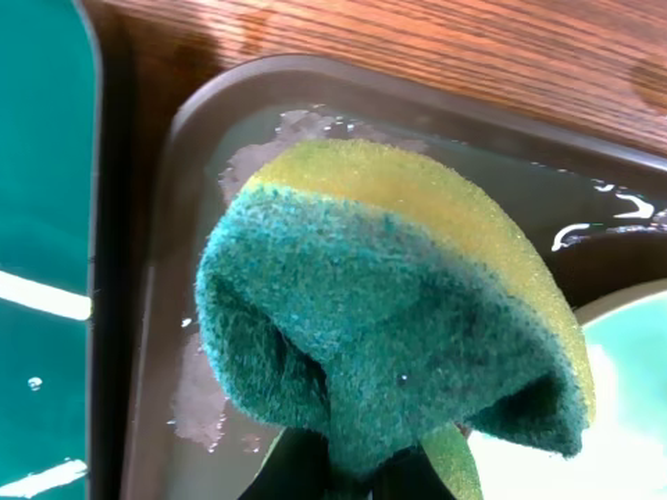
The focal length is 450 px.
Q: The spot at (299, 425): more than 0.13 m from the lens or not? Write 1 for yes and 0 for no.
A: 0
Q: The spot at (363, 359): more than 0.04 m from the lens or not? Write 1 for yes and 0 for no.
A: 1
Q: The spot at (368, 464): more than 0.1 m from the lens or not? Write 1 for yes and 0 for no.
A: 0
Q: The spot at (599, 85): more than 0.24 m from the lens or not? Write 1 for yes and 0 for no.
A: 0
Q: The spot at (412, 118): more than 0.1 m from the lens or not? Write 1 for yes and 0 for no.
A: 1
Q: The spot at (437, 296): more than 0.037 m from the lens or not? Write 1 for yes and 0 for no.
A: 1
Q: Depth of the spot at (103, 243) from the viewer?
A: About 0.155 m
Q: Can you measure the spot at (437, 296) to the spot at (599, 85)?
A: About 0.131 m
